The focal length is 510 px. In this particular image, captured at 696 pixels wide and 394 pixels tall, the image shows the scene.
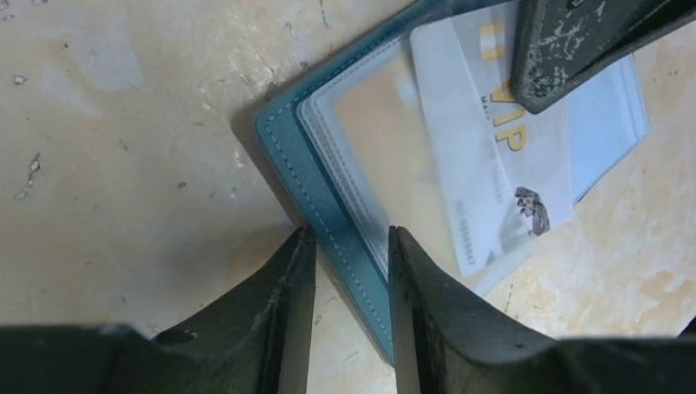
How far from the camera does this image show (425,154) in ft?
0.520

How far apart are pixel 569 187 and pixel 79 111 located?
0.167 meters

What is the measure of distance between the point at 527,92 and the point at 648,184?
125mm

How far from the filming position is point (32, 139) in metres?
0.115

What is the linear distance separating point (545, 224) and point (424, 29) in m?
0.089

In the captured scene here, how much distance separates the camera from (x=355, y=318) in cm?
16.9

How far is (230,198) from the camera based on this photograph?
0.141m

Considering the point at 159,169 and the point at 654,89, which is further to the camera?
the point at 654,89

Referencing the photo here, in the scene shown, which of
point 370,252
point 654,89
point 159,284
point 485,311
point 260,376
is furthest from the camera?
point 654,89

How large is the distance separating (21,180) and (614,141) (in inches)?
8.59

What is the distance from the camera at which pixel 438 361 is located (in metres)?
0.068

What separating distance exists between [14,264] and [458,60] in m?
0.132

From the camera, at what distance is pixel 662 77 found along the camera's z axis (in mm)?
234

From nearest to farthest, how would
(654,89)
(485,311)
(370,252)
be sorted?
1. (485,311)
2. (370,252)
3. (654,89)

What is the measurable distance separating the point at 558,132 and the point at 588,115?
0.029 meters

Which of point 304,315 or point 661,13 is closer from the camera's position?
point 304,315

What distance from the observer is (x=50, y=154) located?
118 mm

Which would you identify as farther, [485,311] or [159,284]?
[159,284]

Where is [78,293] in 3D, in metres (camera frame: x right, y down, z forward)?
(-0.066, 0.024, 0.126)

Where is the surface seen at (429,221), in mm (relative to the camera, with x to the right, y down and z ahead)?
(26, 8, 164)

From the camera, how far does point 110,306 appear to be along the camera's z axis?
0.130 metres

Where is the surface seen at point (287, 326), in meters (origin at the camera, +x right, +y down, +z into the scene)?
(-0.010, 0.021, 0.085)

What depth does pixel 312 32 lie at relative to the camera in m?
0.144
